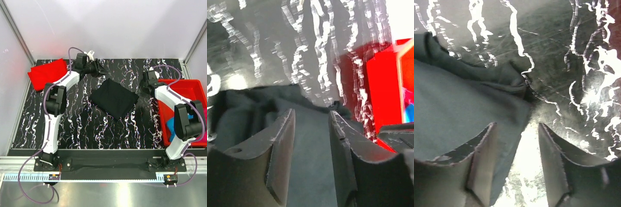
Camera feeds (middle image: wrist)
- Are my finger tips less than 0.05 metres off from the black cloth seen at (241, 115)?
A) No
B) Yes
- A
